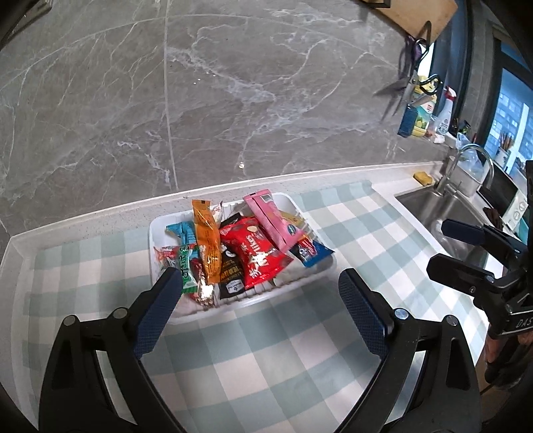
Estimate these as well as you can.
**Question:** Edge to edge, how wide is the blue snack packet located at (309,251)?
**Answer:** around 46 millimetres

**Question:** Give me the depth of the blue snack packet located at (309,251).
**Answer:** around 307 millimetres

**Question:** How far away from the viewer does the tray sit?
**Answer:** around 286 millimetres

